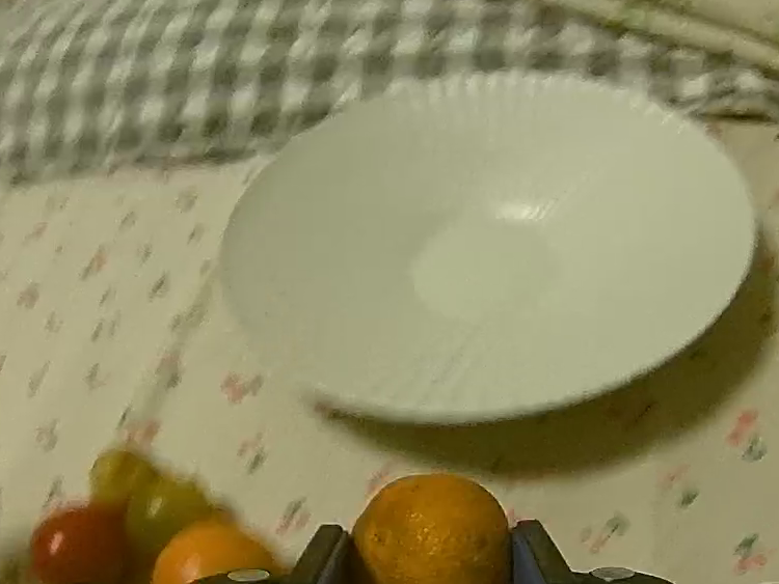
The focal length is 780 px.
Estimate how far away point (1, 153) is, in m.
0.45
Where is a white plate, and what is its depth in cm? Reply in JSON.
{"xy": [497, 244], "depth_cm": 33.8}
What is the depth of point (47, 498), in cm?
28.2
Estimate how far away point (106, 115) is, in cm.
43.4
